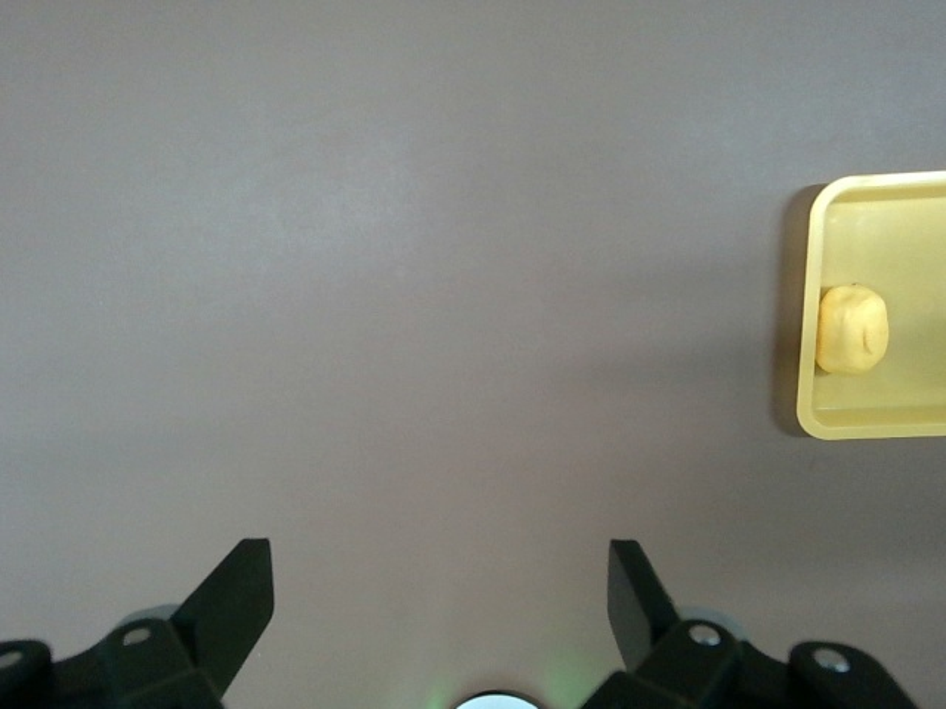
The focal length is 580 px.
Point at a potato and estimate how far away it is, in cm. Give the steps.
Position in the image: (853, 330)
Opposite edges: (852, 284), (852, 374)
Span in pixels = 374 - 284 = 90 px
Real span ≈ 8.8 cm
Depth = focal length × real span / span in pixels = 580 × 8.8 / 90 = 56.7 cm
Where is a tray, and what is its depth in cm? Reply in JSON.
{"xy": [875, 423], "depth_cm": 59.0}
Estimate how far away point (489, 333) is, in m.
0.605
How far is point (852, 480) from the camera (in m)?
0.611
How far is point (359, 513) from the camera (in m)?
0.654
